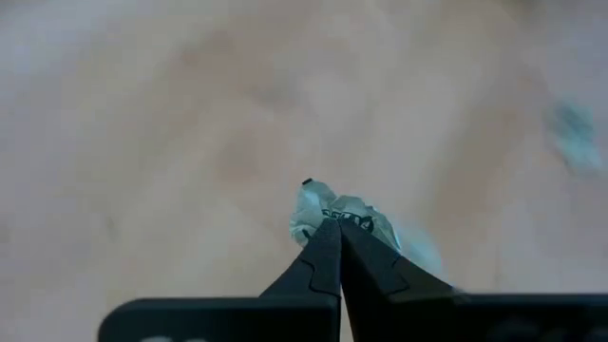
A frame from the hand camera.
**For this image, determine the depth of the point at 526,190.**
From the lens, the point at 526,190 is about 8.7 inches away.

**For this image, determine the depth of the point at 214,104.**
From the lens, the point at 214,104 is about 7.7 inches away.

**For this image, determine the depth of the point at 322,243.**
From the lens, the point at 322,243 is about 3.3 inches away.

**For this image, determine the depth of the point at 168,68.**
From the lens, the point at 168,68 is about 7.8 inches away.

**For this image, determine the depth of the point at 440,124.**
From the lens, the point at 440,124 is about 8.9 inches away.

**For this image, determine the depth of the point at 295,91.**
From the lens, the point at 295,91 is about 8.3 inches away.

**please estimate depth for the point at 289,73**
The point at 289,73 has a depth from the camera of 8.4 inches.

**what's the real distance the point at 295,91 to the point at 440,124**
The distance of the point at 295,91 from the point at 440,124 is about 4.3 inches.

